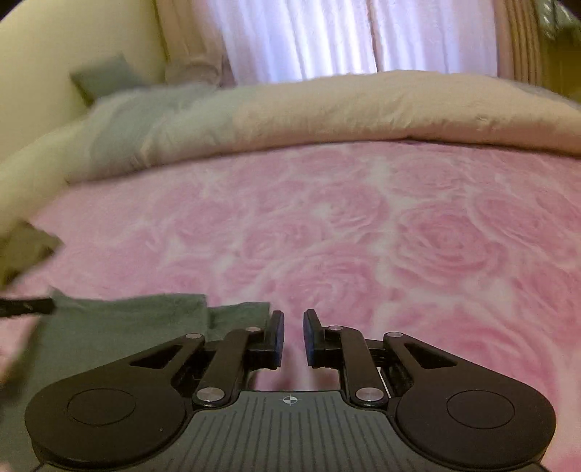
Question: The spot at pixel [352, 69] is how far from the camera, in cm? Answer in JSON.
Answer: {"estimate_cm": 128.5}

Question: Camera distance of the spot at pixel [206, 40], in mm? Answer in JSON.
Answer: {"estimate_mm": 1296}

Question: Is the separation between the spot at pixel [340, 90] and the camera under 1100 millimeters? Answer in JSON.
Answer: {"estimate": true}

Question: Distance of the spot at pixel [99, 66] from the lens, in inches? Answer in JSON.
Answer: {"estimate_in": 35.7}

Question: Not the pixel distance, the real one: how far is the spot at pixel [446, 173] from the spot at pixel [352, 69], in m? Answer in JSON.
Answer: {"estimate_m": 1.355}

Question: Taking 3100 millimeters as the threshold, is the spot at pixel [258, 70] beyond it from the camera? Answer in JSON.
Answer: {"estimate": false}

